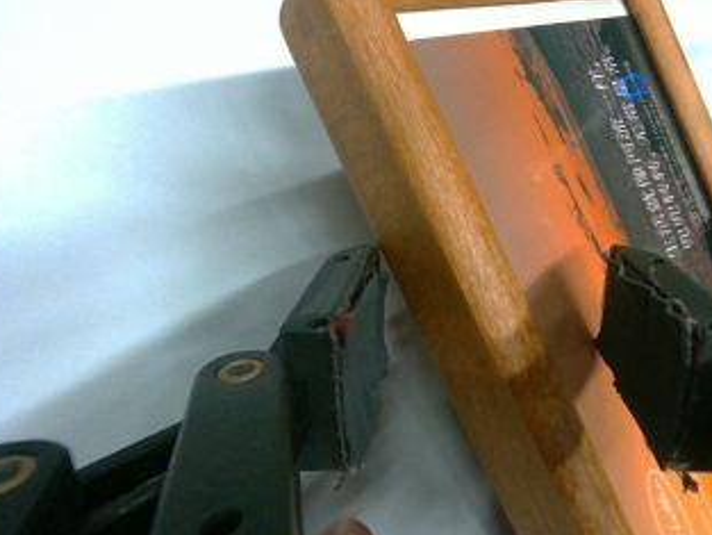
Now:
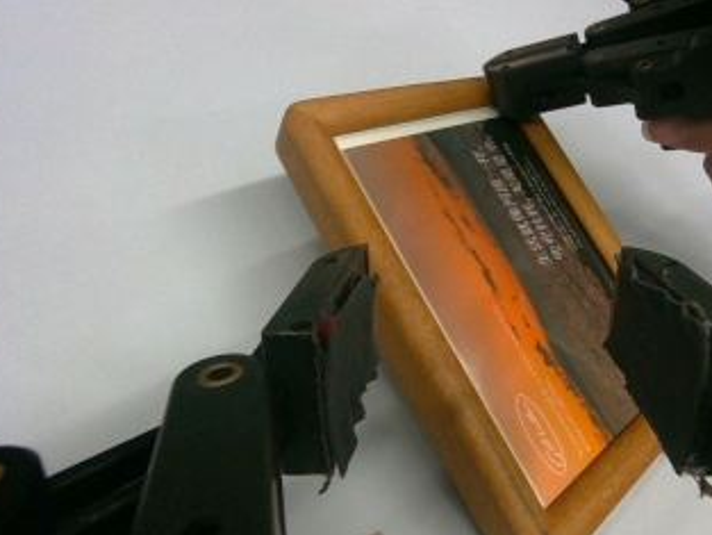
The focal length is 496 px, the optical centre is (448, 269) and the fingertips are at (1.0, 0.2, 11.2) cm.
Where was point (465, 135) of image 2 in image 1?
[578, 40]
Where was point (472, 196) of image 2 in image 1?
[589, 145]
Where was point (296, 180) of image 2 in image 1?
[319, 86]
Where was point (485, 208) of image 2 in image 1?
[605, 165]
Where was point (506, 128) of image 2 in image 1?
[627, 36]
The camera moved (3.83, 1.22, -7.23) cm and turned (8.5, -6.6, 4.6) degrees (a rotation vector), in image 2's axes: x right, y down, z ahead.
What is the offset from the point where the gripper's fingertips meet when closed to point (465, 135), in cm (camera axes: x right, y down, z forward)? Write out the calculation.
Match in image 1: (578, 40)
Lens distortion: small
With the camera's turn undone = (578, 40) rotated by (-8.5, 6.6, -4.6) degrees = (616, 106)
Disparity in x = 616 - 465 = 151 px
Pixels from centre = 616 - 448 = 168 px
Depth = (focal length * move right - pixels from centre * move ahead) / disparity = (496 * 3.83 - 168 * (-7.23)) / 151 = (1899.68 - (-1214.64)) / 151 = 3114.32 / 151 = 20.6 cm
Right of the camera = (x - centre x) * depth / focal length = (465 - 448) * 20.6 / 496 = 0.7 cm
Down from the camera = (y - centre y) * depth / focal length = (135 - 269) * 20.6 / 496 = -5.6 cm
From the fingertips = (right, down, depth) - fingertips = (0.7, -5.6, 20.6) - (1.0, 0.2, 11.2) = (-0.3, -5.8, 9.4) cm
Would the fingertips close on that exact spot? no
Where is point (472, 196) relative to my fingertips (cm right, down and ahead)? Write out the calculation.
Match in image 1: (589, 145)
Lens distortion: small
With the camera's turn undone = (589, 145) rotated by (-8.5, 6.6, -4.6) degrees = (640, 204)
Disparity in x = 640 - 472 = 168 px
Pixels from centre = 640 - 448 = 192 px
Depth = (focal length * move right - pixels from centre * move ahead) / disparity = (496 * 3.83 - 192 * (-7.23)) / 168 = (1899.68 - (-1388.16)) / 168 = 3287.84 / 168 = 19.6 cm
Right of the camera = (x - centre x) * depth / focal length = (472 - 448) * 19.6 / 496 = 0.9 cm
Down from the camera = (y - centre y) * depth / focal length = (196 - 269) * 19.6 / 496 = -2.9 cm
From the fingertips = (right, down, depth) - fingertips = (0.9, -2.9, 19.6) - (1.0, 0.2, 11.2) = (-0.1, -3.1, 8.4) cm
Would the fingertips close on that exact spot? no
